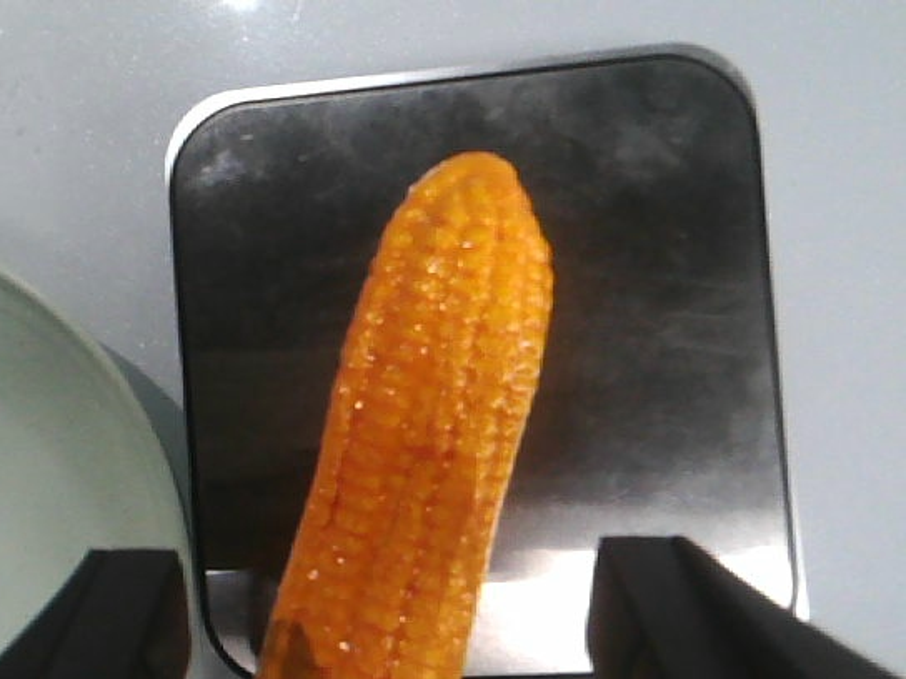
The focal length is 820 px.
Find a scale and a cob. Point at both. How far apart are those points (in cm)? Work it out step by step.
Scale: pixel (652, 436), depth ≈ 18.5 cm
Cob: pixel (370, 623), depth ≈ 15.3 cm
Difference across the image ≈ 7.1 cm
Depth difference = 18.5 - 15.3 = 3.2 cm
Total distance = √(difference across the image² + depth difference²) = √(7.1² + 3.2²) = 7.8 cm
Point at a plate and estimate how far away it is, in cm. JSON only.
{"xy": [0, 450], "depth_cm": 23.4}
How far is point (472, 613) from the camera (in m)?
0.155
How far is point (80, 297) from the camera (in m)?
0.237
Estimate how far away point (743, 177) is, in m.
0.183
